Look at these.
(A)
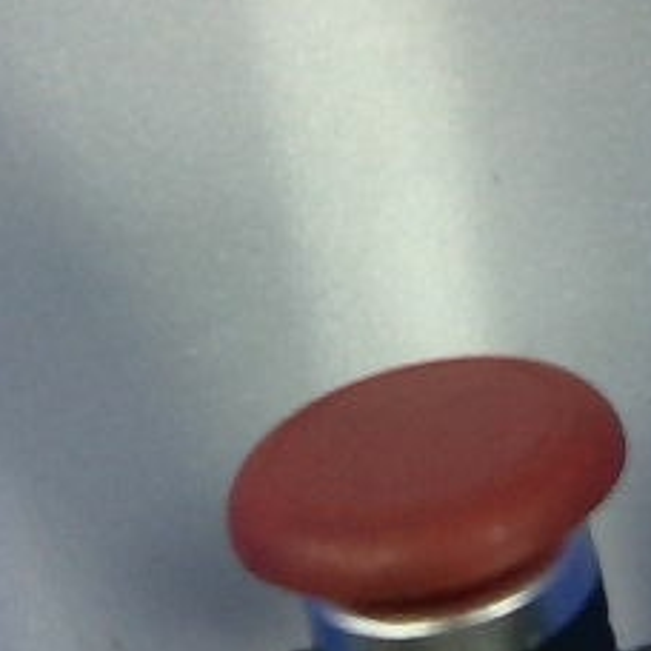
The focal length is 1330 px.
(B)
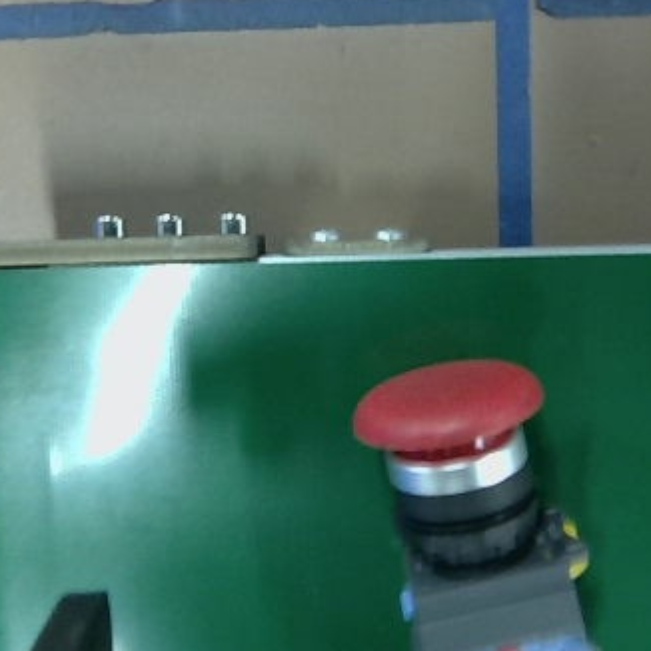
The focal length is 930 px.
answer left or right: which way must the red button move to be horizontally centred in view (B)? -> Left.
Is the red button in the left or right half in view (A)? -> Right.
